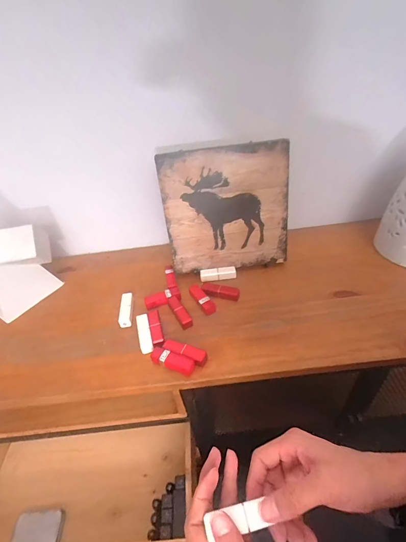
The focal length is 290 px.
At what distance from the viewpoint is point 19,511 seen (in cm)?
60.2

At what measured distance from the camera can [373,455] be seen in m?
0.30

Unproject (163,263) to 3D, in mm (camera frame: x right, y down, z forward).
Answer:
(-96, -18, 701)

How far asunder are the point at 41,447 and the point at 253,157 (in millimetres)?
819

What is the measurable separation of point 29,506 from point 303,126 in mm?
1042

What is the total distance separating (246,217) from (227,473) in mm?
443

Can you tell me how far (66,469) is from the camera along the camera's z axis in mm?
664

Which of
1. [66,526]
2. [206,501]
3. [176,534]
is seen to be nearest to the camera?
[206,501]

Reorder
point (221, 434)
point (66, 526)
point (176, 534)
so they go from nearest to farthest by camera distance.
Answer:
point (176, 534) → point (66, 526) → point (221, 434)

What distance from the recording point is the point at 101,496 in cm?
61.5

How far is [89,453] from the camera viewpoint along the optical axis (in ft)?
2.25

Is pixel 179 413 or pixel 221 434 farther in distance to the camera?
pixel 221 434

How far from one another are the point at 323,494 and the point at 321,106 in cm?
65.6

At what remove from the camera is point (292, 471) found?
12.02 inches

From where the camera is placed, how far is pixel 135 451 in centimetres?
67.2

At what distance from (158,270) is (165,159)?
25.7cm

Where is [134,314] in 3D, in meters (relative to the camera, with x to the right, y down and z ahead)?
(-0.137, 0.087, 0.575)

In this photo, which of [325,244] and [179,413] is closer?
[179,413]

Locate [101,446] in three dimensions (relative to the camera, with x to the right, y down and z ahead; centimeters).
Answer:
(-24.5, 42.6, 69.4)

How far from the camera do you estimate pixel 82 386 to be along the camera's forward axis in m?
0.47

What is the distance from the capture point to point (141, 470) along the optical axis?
0.64m

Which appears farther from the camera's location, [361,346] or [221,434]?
[221,434]

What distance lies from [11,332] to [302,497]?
0.58 m
